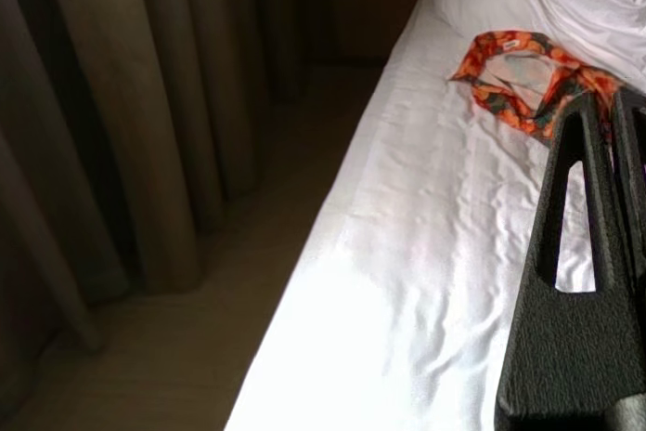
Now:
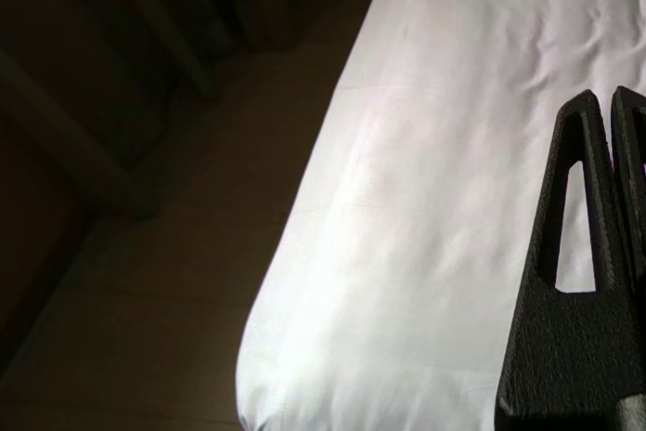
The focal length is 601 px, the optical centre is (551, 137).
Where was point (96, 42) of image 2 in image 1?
out of view
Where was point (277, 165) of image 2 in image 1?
[161, 427]
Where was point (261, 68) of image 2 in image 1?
[158, 314]
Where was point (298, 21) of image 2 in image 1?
[204, 263]
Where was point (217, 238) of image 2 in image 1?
out of view
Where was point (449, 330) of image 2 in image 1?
out of view
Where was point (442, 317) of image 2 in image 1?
out of view
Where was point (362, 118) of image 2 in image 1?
[272, 409]
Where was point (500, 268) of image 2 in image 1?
out of view
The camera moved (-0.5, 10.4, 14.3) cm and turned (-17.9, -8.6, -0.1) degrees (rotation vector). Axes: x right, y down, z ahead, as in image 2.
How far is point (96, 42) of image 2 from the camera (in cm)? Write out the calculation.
In image 1: out of view, so can't triangulate
Depth ≈ 88.7 cm
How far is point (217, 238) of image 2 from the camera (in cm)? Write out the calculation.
In image 1: out of view, so can't triangulate
Depth ≈ 118.4 cm
